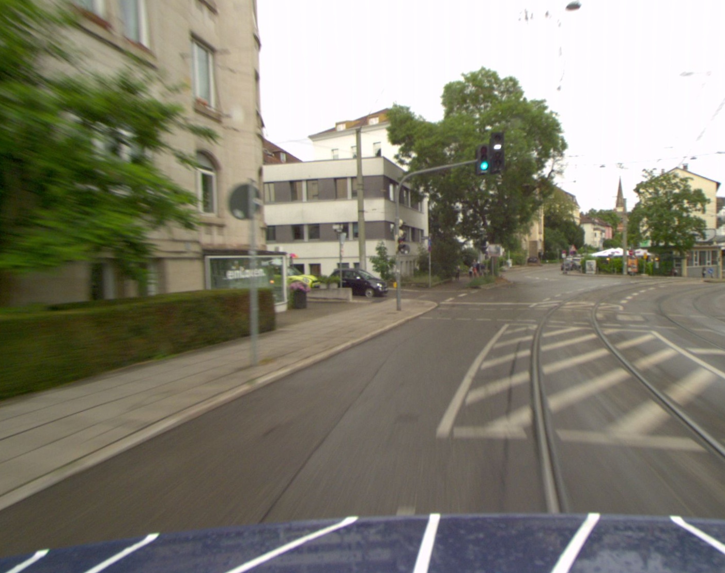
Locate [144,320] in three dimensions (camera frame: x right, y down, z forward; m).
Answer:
(-3.47, 0.55, 8.51)

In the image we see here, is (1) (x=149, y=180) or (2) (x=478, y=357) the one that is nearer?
(2) (x=478, y=357)

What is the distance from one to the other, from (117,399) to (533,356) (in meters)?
6.39

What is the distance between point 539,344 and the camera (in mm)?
9325

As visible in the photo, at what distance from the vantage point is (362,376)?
7816 millimetres

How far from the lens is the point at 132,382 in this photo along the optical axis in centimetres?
764

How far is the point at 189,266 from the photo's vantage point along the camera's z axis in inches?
536

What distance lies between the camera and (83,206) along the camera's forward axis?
8154 millimetres

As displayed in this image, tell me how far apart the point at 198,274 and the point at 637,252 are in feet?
169

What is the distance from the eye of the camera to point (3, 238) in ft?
26.5

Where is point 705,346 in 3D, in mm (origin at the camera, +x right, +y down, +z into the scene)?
(6929, 1205, 8481)

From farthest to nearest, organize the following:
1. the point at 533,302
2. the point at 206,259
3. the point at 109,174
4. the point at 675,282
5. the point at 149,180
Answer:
the point at 675,282 > the point at 533,302 > the point at 206,259 > the point at 149,180 > the point at 109,174

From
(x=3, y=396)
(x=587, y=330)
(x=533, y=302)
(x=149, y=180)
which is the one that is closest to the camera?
(x=3, y=396)

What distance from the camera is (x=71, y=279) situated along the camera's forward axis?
10.3 meters

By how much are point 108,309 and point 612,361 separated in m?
9.13

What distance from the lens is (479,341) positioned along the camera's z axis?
10.2 metres

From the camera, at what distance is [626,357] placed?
7675mm

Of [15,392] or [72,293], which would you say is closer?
[15,392]

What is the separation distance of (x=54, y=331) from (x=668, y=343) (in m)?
10.7

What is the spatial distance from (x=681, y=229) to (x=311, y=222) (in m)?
56.7

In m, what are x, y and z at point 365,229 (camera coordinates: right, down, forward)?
(0.57, -3.87, 32.25)

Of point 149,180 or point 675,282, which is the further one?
point 675,282

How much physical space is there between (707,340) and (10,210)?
13.7 m
